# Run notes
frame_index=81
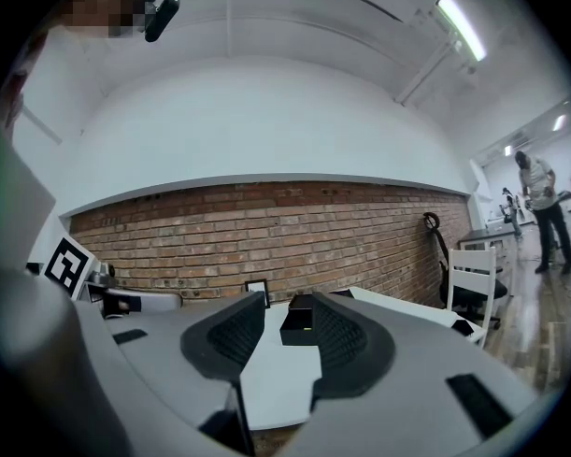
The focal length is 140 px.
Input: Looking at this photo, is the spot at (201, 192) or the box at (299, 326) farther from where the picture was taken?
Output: The spot at (201, 192).
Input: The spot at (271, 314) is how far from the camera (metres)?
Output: 0.596 m.
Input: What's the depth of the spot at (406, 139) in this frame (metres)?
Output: 1.016 m.
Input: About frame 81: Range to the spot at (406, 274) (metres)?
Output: 0.869 m.
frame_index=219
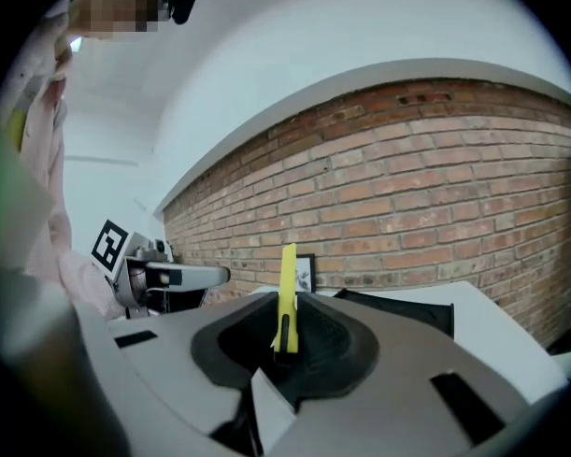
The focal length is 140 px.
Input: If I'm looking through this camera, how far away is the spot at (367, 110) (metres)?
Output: 0.359 m.
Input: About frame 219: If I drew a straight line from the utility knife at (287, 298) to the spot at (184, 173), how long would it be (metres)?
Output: 0.995 m.
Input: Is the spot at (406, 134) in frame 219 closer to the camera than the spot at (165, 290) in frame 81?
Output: Yes.
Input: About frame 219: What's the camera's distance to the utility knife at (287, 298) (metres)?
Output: 0.110 m.
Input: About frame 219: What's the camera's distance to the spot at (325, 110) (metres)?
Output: 0.435 m.
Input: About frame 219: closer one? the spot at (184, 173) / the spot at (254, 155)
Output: The spot at (254, 155).
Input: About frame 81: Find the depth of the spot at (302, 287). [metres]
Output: 0.745 m.
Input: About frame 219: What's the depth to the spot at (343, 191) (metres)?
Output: 0.437 m.
